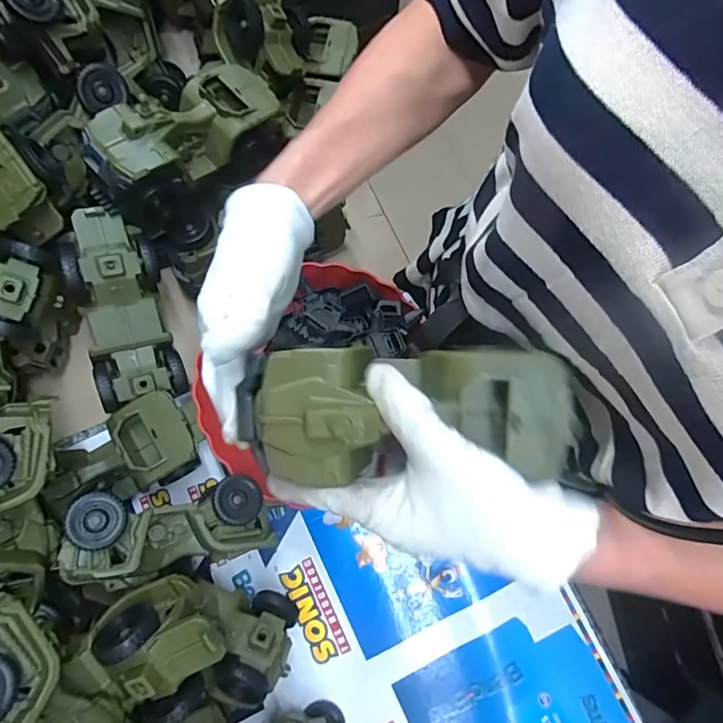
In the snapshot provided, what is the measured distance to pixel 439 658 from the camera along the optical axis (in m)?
0.491

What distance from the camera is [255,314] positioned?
291 mm

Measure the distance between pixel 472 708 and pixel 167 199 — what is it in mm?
566

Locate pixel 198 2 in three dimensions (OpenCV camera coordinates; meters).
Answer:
(-0.172, -0.379, 0.545)

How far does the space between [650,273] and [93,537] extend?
418mm

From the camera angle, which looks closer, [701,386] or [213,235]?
[701,386]

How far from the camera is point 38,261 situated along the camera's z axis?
17.11 inches

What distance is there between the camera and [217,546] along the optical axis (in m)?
0.430

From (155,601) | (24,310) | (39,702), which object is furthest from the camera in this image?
(24,310)

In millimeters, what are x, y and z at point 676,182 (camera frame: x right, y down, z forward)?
(111, -63, 180)

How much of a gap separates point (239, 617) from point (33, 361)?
0.316m

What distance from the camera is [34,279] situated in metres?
0.437

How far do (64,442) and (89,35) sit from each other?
39.4cm

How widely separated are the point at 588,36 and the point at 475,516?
214 millimetres

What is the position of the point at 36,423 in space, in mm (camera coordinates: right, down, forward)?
(-240, 46, 373)

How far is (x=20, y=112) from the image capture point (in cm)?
49.4

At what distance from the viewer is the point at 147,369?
1.626 feet

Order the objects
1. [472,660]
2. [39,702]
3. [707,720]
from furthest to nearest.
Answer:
[707,720]
[472,660]
[39,702]

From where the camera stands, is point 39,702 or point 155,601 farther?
point 155,601

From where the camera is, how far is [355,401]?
279 mm

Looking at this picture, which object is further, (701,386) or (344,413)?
(344,413)

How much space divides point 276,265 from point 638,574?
26.4cm

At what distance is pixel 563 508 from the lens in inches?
10.14
